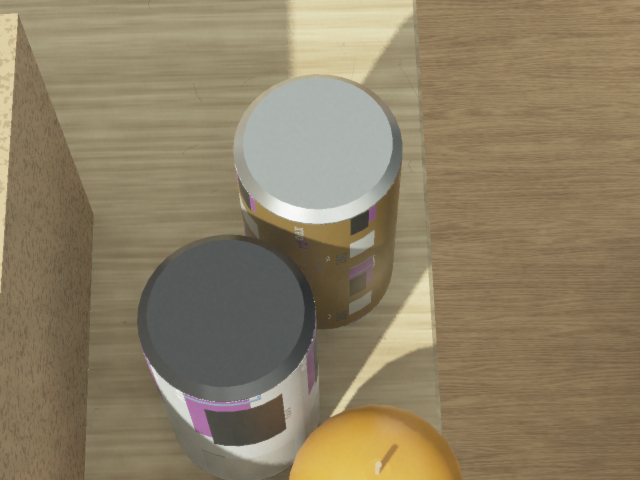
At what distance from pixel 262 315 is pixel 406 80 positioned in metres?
0.220

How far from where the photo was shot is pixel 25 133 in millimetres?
511

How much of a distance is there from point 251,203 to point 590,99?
105.4cm

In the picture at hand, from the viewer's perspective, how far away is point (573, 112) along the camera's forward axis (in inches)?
60.07

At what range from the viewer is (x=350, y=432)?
1.808ft

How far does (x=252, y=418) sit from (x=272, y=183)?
0.089 metres

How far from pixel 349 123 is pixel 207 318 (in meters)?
0.097

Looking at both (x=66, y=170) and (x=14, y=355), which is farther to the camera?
(x=66, y=170)

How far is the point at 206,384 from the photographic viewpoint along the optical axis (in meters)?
0.497

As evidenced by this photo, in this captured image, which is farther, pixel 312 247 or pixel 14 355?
pixel 312 247

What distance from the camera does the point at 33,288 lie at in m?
0.515

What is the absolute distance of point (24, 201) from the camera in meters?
0.505

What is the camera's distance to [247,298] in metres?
0.510

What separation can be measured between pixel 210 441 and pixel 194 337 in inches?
2.50

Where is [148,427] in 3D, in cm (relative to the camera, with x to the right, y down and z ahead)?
(-7.6, 8.3, 61.7)

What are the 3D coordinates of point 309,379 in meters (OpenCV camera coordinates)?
(-0.004, 0.054, 0.536)

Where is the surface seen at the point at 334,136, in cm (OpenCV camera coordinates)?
(0.6, -4.0, 53.8)

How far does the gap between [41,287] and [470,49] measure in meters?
1.093

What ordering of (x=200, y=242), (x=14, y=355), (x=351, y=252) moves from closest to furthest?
(x=14, y=355)
(x=200, y=242)
(x=351, y=252)

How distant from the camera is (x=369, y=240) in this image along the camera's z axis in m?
0.558

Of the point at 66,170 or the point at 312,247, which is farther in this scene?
the point at 66,170

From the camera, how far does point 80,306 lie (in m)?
0.615

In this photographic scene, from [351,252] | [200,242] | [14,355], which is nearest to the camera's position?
[14,355]
